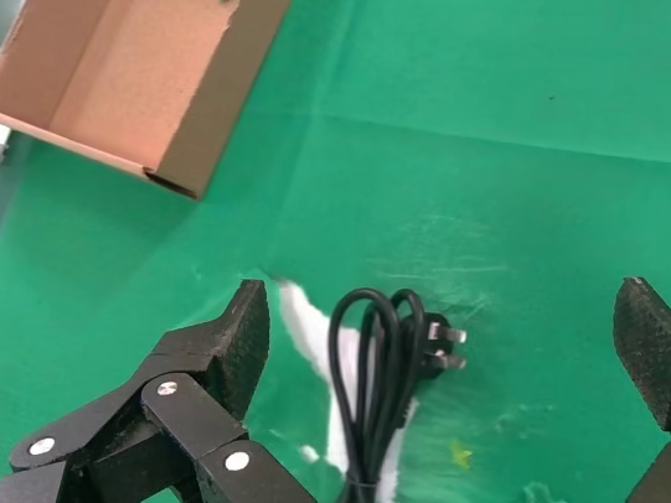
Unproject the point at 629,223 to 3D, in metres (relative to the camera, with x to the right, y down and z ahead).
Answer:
(0.158, -0.015, 0.271)

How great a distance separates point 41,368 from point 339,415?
0.241 m

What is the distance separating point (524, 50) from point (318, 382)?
0.234 m

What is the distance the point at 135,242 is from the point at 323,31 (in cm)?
19.8

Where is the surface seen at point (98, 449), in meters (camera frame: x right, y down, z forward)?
(-0.042, 0.035, 0.101)

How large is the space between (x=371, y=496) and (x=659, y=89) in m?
0.274

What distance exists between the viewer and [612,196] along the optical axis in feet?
0.909

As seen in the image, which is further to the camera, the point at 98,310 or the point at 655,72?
the point at 98,310

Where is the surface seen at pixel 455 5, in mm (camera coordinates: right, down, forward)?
(76, -154, 333)

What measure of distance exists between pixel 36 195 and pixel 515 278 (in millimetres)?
382

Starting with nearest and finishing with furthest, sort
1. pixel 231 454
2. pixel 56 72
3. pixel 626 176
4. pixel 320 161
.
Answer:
1. pixel 231 454
2. pixel 626 176
3. pixel 320 161
4. pixel 56 72

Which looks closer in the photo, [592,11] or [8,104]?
[592,11]

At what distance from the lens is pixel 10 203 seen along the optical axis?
0.475 meters

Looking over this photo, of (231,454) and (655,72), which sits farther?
(655,72)

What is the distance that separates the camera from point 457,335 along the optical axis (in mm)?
293

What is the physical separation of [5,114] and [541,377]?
433mm

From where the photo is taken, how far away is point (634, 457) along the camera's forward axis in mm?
249

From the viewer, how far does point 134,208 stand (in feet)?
1.358

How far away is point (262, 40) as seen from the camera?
37.7 cm

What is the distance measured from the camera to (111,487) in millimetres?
103

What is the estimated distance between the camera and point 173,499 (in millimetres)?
356

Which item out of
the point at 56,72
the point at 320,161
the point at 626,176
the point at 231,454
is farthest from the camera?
the point at 56,72

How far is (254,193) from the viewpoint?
1.215ft
